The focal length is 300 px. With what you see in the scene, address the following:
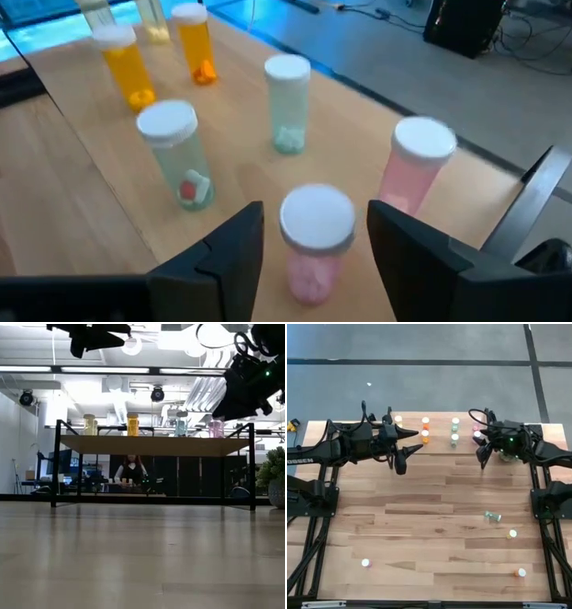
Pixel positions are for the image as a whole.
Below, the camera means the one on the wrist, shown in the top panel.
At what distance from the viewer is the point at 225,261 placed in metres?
0.063

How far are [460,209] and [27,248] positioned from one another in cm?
41.4

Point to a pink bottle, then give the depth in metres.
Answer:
(313, 239), 0.096 metres

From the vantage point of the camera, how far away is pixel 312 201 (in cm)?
10.6

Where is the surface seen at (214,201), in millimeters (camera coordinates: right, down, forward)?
(-44, 25, 183)

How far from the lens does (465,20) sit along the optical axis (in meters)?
2.179

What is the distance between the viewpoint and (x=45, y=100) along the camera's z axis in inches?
19.91

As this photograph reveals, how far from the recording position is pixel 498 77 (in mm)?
2069

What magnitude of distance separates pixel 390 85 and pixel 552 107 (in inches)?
40.26

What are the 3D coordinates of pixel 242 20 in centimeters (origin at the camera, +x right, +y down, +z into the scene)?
(-39.2, -128.0, 271.3)

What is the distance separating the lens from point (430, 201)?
0.595 feet

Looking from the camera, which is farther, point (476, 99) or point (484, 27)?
point (484, 27)

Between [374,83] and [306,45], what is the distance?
0.697m

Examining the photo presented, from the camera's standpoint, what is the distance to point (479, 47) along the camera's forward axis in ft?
7.294

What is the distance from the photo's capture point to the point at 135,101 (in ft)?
0.770

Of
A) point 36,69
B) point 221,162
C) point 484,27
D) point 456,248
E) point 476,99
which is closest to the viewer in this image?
point 456,248

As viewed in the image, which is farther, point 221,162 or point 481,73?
point 481,73

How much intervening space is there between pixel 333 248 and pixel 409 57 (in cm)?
249.7
